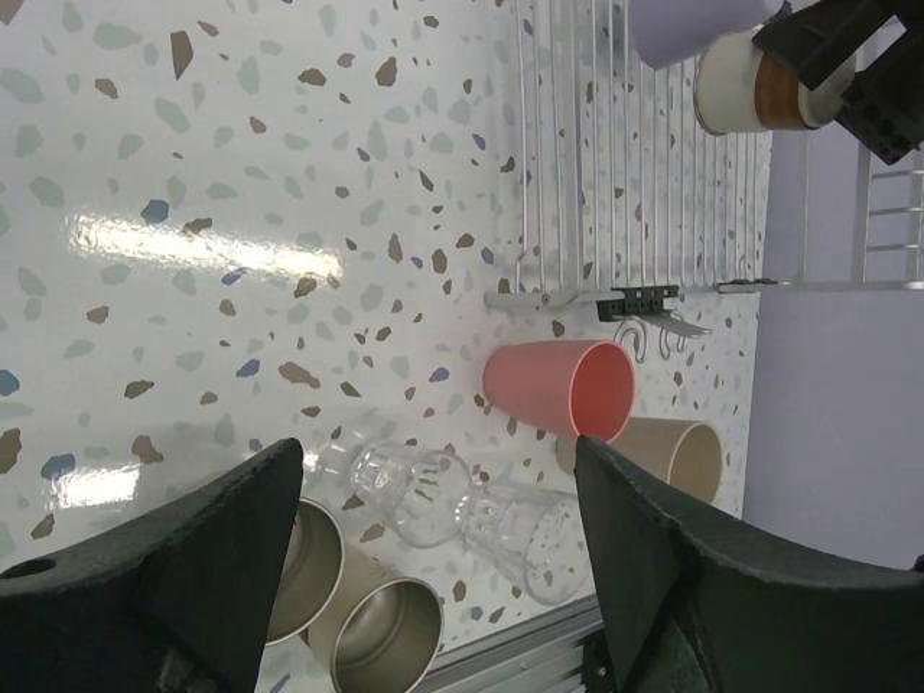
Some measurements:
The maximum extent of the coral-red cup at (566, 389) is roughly 119 mm.
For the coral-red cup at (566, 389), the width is 68 mm.
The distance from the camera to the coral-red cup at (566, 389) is 387 mm.
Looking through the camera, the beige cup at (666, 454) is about 439 mm away.
